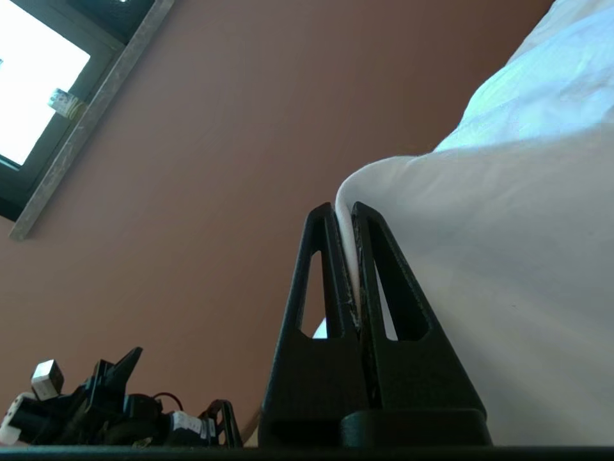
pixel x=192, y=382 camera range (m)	1.444
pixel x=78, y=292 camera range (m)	1.254
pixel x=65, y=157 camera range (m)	1.139
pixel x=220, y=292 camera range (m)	1.382
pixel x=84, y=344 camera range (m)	1.299
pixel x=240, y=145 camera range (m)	1.282
